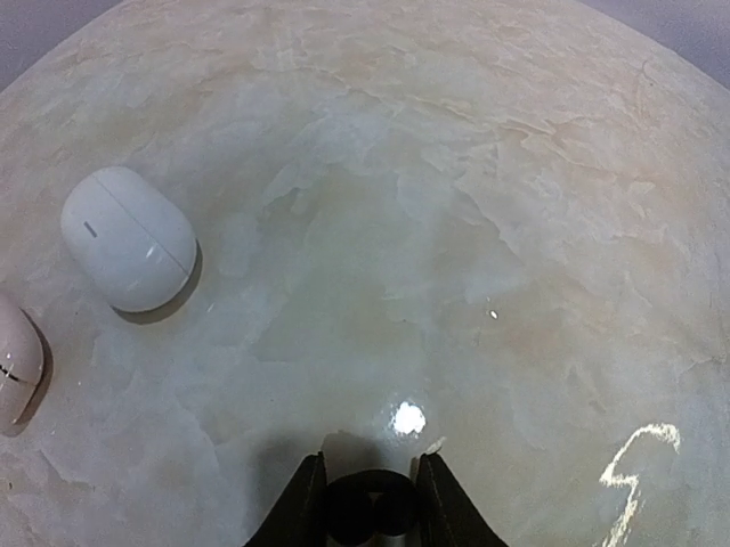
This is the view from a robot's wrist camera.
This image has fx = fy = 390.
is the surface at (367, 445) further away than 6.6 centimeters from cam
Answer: Yes.
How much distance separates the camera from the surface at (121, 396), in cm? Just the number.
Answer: 10.4
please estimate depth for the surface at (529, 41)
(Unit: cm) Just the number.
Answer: 19.7
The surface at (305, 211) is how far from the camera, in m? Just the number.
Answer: 0.136
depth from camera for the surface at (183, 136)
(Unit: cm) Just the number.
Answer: 15.6
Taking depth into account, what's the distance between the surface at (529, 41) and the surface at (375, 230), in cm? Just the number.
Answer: 17.4
